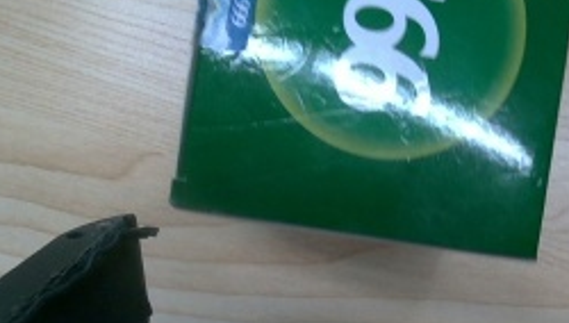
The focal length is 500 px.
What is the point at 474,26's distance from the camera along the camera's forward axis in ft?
0.318

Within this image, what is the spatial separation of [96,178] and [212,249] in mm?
47

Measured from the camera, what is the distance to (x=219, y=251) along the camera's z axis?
175 millimetres

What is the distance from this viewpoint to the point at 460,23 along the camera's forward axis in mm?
97

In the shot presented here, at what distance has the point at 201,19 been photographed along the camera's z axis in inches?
4.05

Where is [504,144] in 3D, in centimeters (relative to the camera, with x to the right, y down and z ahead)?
(4.4, -0.4, 9.5)

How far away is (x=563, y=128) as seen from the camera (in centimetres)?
16.6

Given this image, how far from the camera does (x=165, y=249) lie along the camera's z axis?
0.582 feet

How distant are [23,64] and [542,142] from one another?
17.1 cm

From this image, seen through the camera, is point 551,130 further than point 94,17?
No

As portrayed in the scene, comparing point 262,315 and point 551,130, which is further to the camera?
point 262,315

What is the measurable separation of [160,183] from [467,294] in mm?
115

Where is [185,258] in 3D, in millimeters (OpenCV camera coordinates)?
(-34, 34, 176)

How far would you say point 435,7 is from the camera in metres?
0.098

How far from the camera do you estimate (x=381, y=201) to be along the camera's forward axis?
0.317ft

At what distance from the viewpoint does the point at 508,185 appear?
0.094 meters

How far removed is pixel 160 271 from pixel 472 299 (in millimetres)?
110

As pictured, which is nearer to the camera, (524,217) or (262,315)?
(524,217)

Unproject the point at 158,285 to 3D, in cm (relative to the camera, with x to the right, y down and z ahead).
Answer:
(-4.3, 4.4, 17.7)

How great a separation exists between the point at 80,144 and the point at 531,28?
14.9cm

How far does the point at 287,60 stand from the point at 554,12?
0.054m
